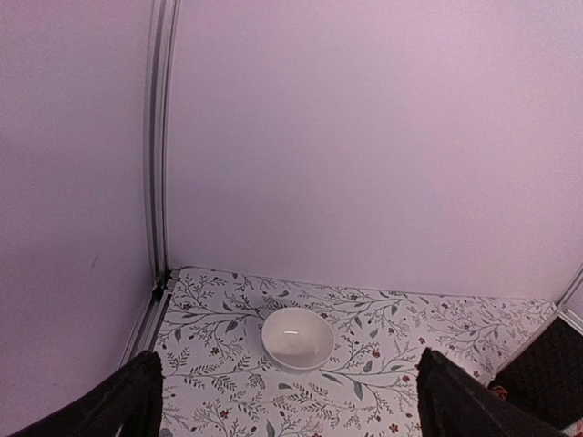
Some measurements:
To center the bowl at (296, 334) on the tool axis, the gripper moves 0.5 in right and 12.1 in down.
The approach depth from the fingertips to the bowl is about 11.7 in.
